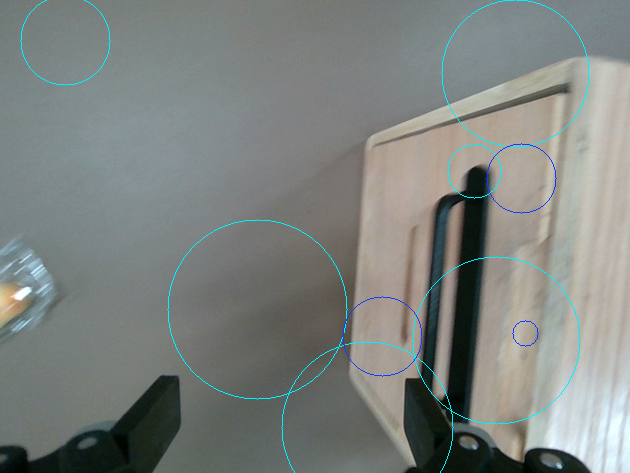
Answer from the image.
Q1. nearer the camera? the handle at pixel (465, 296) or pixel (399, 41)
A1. handle at pixel (465, 296)

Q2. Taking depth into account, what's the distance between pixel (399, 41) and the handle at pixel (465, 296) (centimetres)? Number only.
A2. 39.0

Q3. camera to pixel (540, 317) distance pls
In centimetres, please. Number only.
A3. 19.2

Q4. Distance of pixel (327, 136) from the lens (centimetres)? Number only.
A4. 49.3

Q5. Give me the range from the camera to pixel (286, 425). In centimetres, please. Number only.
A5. 52.3

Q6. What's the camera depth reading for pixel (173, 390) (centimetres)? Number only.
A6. 14.1

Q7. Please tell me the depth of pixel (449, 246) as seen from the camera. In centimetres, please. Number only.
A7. 27.3

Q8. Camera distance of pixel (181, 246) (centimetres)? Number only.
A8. 46.2

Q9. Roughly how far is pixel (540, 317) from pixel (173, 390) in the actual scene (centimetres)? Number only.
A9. 17.5

